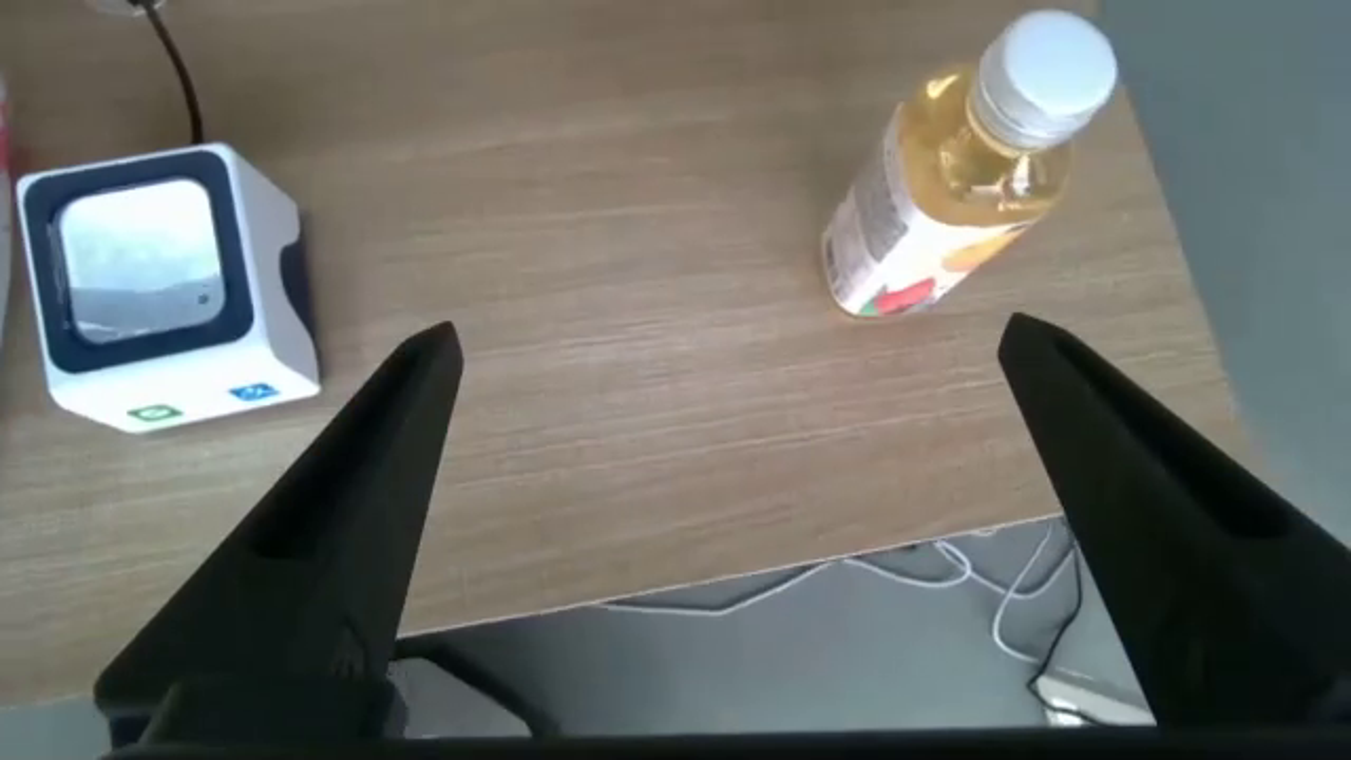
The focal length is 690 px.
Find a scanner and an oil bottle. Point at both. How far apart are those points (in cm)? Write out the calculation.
Scanner: pixel (161, 286), depth ~ 29.9 cm
Oil bottle: pixel (961, 172), depth ~ 24.1 cm
Difference across the image ~ 32.9 cm
Depth difference = 29.9 - 24.1 = 5.8 cm
Total distance = sqrt(difference across the image**2 + depth difference**2) = sqrt(32.9**2 + 5.8**2) = 33.4 cm
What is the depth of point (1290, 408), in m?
1.10
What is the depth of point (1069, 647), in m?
1.04
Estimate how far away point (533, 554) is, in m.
0.34
